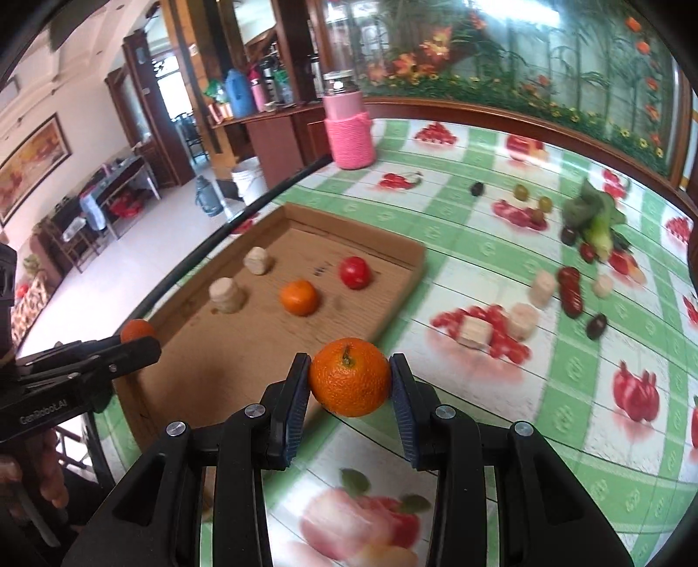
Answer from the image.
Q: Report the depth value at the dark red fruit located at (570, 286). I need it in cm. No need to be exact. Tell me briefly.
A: It's roughly 19 cm from the lens.
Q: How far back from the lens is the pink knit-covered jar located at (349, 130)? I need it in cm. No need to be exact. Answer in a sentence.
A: The pink knit-covered jar located at (349, 130) sits about 39 cm away.
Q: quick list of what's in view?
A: A gripper holding an orange fruit, a cardboard tray with produce in it, scattered small fruits, a leafy green vegetable, pale cut chunks and a pink-covered jar on a patterned tablecloth.
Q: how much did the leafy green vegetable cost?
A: Can't tell, the photo doesn't show what it cost.
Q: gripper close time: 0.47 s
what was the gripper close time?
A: The gripper close time was 0.47 s.
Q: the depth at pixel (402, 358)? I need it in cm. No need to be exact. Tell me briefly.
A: Looks like 11 cm.
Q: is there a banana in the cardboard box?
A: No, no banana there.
